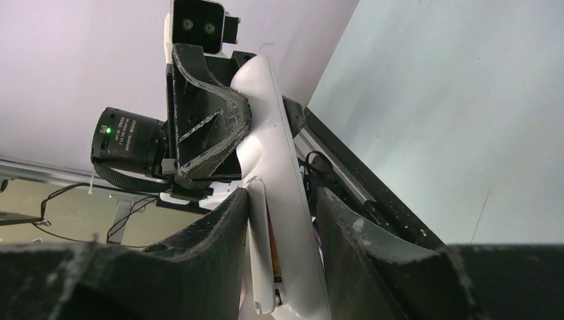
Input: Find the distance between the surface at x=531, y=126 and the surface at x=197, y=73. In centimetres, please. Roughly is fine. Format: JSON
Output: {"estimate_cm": 29}
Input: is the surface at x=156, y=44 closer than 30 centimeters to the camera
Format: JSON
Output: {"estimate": false}
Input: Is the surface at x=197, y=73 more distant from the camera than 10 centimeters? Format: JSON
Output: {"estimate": true}
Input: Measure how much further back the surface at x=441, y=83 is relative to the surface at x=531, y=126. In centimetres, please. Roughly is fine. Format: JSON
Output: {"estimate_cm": 9}
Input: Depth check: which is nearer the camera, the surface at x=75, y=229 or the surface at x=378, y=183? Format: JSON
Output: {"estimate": "surface at x=378, y=183"}
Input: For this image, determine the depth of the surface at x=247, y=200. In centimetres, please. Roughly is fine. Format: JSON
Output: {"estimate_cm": 13}
